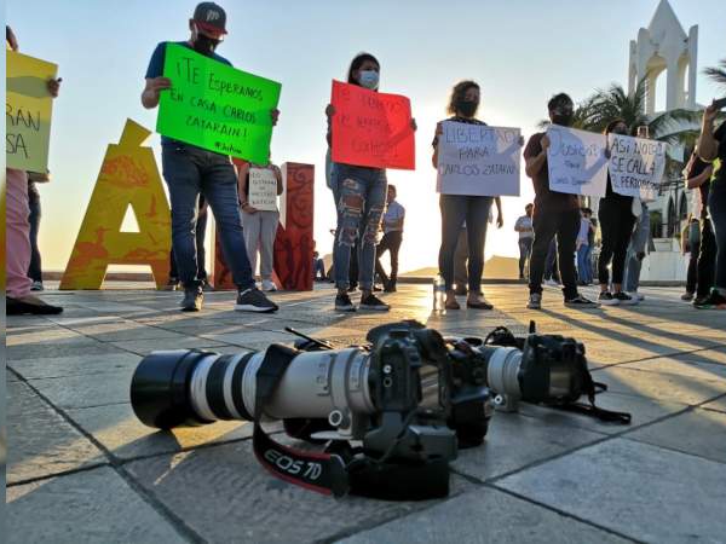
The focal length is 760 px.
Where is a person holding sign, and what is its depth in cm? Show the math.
Position in the image: (21, 230)
Opposite edges: (11, 29), (21, 314)
Span in the image = √((21 − 11)² + (314 − 29)²) = 285 px
Actual span ≈ 152.3 cm
Distance from the camera = focal length × actual span ÷ span in the image = 760 × 152.3 ÷ 285 = 406.1 cm
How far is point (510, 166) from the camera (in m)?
5.51
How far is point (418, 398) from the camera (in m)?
1.55
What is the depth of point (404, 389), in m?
1.54
